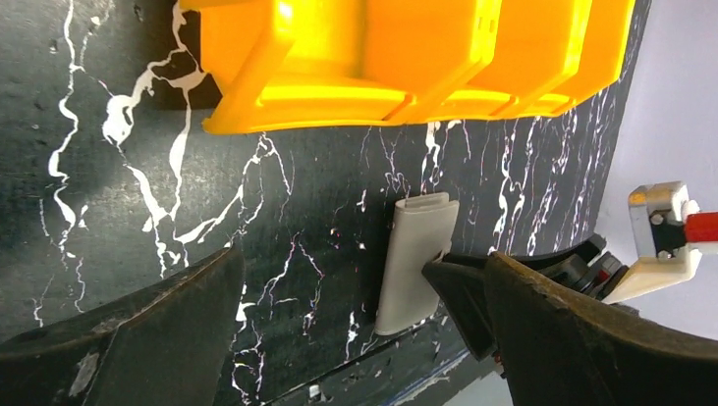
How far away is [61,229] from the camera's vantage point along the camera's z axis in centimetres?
17.3

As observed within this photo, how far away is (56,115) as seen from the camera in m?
0.162

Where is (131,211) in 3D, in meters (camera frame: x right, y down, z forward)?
(-0.102, 0.004, 0.190)

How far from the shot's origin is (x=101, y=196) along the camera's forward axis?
0.591 ft

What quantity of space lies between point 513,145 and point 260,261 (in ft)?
0.983

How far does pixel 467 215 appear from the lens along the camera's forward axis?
404 millimetres

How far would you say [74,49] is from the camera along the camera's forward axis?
0.524 feet

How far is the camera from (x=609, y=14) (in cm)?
35.3

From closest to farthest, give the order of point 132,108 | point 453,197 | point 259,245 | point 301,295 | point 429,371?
point 132,108, point 259,245, point 301,295, point 453,197, point 429,371

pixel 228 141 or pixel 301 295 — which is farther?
pixel 301 295

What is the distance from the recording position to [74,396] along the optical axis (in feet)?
0.209

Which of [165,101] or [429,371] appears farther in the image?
[429,371]

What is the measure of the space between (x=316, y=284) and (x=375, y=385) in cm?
14.5

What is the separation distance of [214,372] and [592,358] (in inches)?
3.83

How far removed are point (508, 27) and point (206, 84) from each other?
21.6 centimetres

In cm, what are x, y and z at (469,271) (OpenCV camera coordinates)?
(8.0, 4.9, 30.6)

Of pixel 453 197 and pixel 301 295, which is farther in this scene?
pixel 453 197

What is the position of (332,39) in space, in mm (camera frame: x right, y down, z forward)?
(-15, -91, 236)

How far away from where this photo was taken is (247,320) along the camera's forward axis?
0.252 m

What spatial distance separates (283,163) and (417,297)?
6.87 inches

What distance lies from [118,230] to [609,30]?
39.7cm

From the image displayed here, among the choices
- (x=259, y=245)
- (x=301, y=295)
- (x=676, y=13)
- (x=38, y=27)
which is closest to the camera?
(x=38, y=27)

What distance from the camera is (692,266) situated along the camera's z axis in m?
0.214
